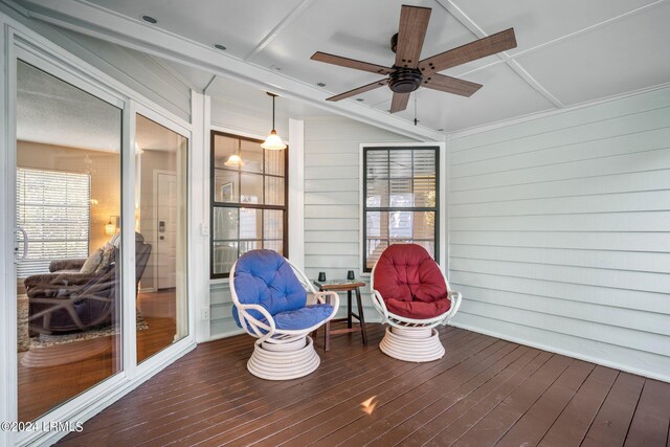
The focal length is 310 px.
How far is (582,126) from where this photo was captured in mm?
3096

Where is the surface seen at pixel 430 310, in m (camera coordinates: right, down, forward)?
(0.93, 0.85, 2.98)

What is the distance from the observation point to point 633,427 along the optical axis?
6.59 feet

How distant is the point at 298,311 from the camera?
2785 millimetres

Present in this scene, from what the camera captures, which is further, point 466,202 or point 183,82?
point 466,202

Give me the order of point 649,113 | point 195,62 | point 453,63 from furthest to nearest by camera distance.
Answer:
1. point 649,113
2. point 195,62
3. point 453,63

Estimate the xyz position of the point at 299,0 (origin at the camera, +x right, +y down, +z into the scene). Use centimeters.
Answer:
(-20, -129, 177)

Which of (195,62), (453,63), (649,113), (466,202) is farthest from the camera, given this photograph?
(466,202)

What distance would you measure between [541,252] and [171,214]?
153 inches

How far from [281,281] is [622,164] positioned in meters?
3.44

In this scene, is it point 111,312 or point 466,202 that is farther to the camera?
point 466,202

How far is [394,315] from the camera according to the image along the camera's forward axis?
119 inches

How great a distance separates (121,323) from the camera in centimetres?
234

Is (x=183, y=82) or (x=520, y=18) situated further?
(x=183, y=82)

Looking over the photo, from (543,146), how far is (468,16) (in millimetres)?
2107

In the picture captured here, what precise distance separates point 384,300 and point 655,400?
2.18 meters

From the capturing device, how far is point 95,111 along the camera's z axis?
219 centimetres

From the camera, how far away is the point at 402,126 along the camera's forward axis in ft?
12.2

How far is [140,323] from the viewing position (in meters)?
2.62

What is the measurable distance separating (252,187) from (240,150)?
0.46m

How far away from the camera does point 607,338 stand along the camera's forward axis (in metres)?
2.93

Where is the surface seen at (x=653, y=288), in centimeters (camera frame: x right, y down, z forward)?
(282, 58, 271)

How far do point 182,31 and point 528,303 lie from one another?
411 centimetres
